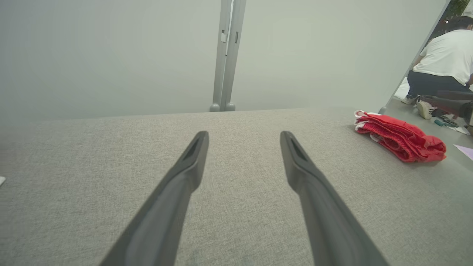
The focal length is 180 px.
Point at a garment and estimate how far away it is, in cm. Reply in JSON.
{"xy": [416, 147], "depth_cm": 31.8}
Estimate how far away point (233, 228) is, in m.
0.184
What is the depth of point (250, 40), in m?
0.618
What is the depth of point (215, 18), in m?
0.540
